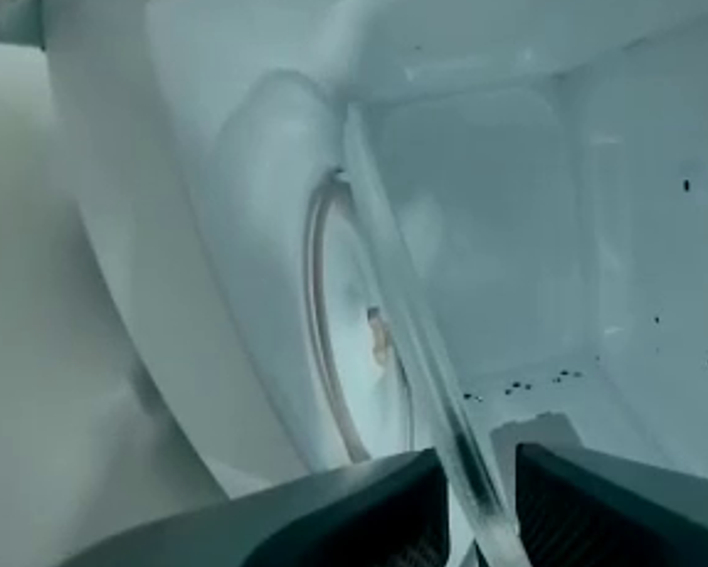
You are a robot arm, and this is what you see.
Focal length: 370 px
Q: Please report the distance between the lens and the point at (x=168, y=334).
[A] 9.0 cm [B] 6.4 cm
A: [A]
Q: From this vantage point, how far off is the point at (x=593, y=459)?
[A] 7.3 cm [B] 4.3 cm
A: [A]
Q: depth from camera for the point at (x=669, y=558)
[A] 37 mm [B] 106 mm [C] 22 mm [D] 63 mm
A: [A]
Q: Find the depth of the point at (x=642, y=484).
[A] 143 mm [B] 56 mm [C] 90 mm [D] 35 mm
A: [B]
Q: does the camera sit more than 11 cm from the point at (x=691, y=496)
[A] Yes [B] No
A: [B]
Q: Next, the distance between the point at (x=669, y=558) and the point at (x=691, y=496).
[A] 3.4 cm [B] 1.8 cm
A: [B]
